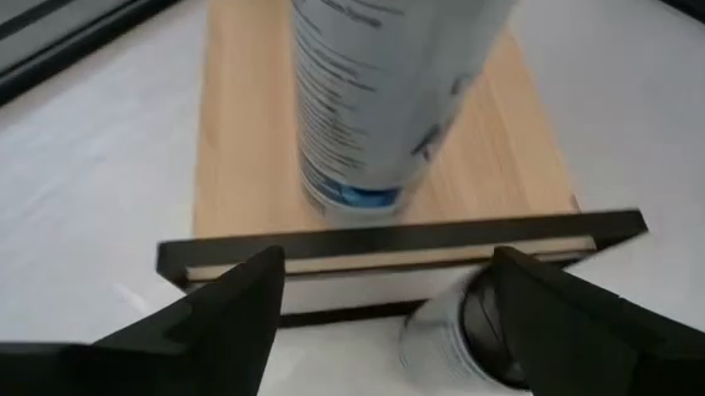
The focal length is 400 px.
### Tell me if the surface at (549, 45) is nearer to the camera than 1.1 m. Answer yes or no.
Yes

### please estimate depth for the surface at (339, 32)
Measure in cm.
Around 8.9 cm

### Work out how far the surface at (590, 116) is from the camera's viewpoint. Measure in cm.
Around 43.1 cm

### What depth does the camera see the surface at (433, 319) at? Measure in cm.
Around 20.5 cm

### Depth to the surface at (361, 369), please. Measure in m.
Around 0.305 m

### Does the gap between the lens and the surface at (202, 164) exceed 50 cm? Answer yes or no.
No

